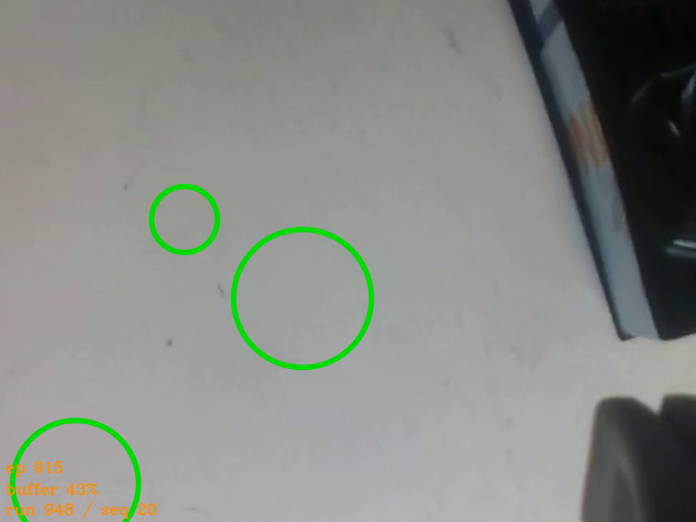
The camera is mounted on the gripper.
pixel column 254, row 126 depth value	27.9 centimetres
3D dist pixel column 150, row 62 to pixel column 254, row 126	3.9 centimetres
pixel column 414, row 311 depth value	27.1 centimetres
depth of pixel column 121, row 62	28.1 centimetres
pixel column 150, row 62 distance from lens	28.1 centimetres
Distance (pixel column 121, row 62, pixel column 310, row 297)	9.7 centimetres
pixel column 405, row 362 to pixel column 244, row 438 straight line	5.7 centimetres
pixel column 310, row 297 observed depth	27.4 centimetres
